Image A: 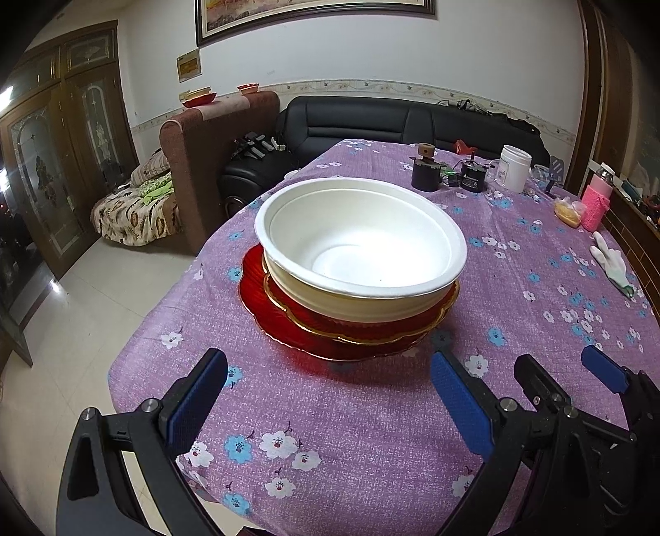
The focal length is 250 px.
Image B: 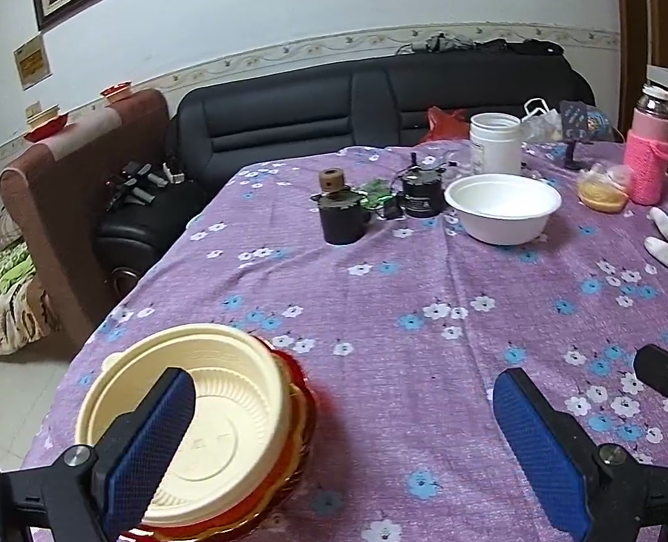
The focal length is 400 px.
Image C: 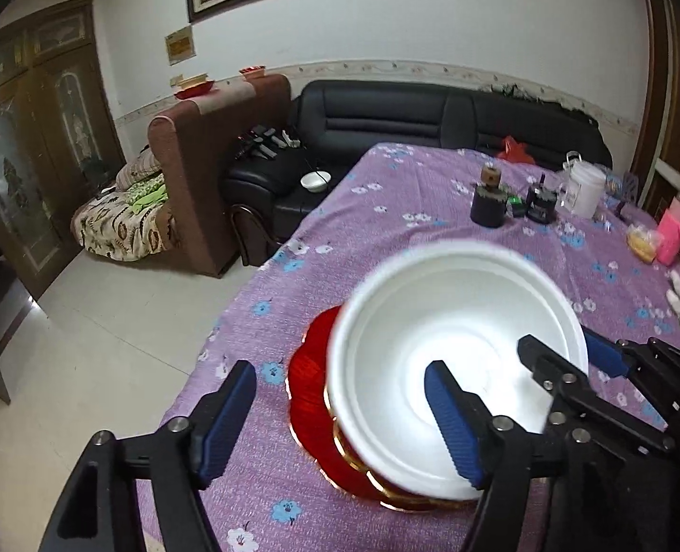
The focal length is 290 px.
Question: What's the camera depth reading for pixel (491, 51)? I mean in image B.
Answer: 140.0 centimeters

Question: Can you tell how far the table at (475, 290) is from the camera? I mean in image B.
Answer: 40.7 centimeters

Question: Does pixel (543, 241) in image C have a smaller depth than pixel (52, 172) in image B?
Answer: yes

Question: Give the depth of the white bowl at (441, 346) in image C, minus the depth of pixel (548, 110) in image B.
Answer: -115.4 centimeters

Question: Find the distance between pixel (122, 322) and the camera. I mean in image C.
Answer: 130.2 centimeters

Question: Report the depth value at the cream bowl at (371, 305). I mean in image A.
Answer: 13.2 centimeters

